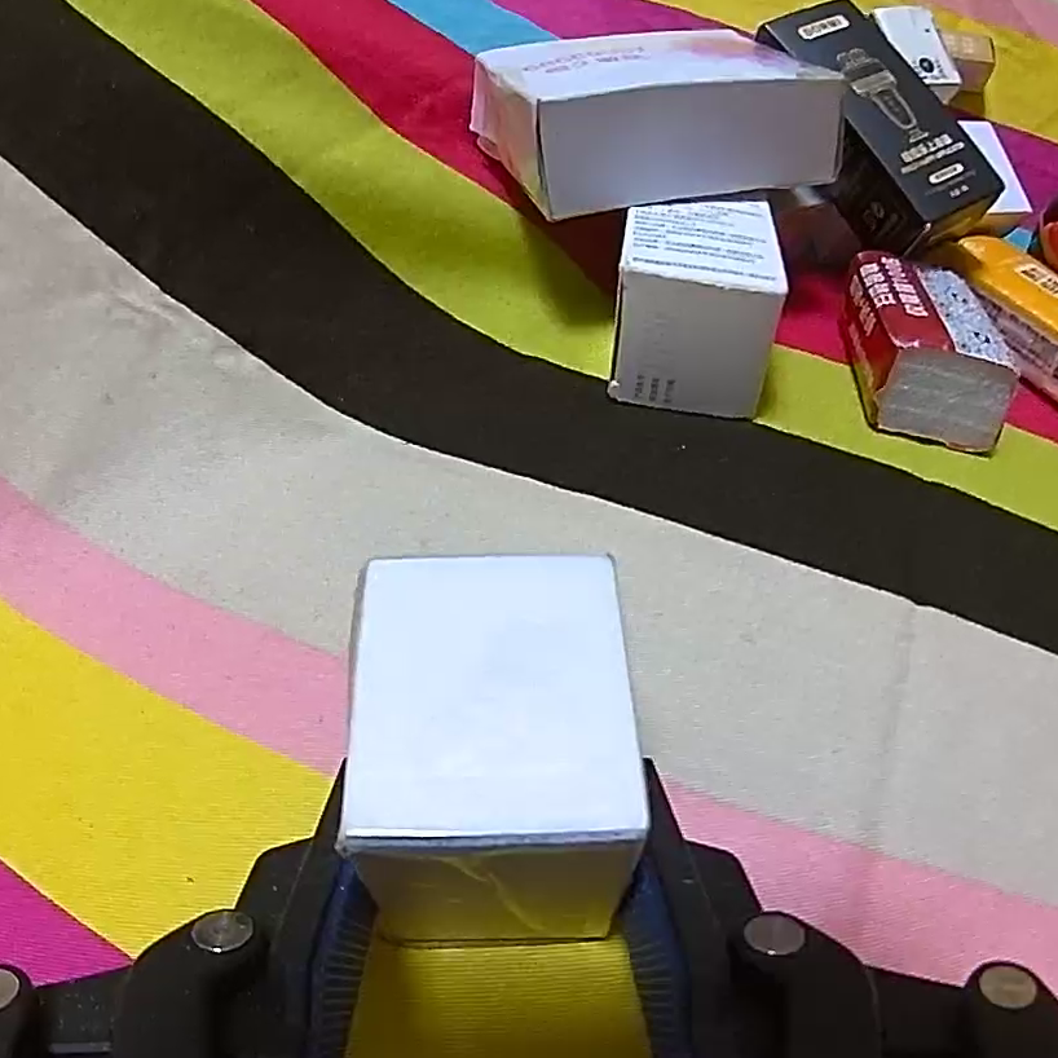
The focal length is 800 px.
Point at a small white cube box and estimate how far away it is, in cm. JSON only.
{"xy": [494, 809], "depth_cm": 8.4}
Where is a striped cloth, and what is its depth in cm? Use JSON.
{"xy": [70, 283], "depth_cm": 14.4}
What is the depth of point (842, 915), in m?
0.10
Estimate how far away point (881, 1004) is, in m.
0.07
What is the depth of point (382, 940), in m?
0.10
